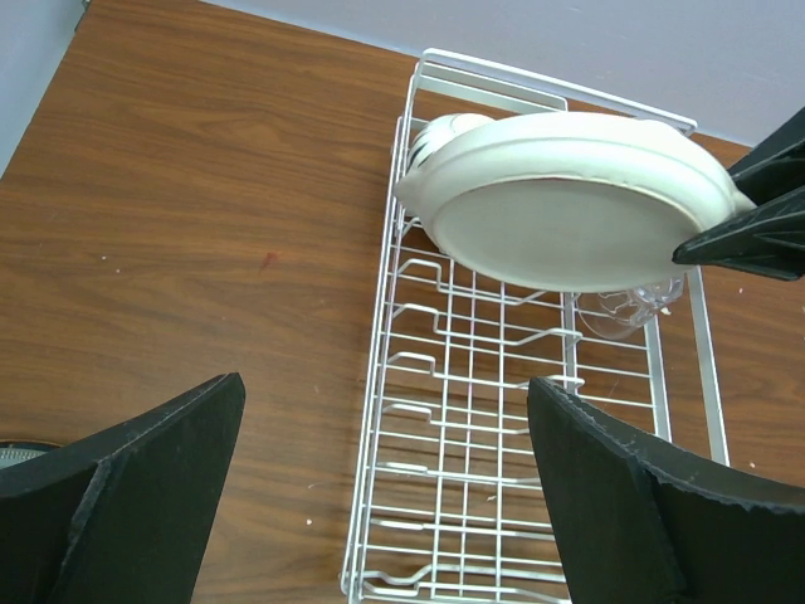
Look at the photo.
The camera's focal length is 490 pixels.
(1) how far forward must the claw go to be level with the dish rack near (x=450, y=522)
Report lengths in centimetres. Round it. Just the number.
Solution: 5
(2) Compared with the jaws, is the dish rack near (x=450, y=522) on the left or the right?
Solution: right
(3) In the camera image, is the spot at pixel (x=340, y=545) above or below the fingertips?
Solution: below
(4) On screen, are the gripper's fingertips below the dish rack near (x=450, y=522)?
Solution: no
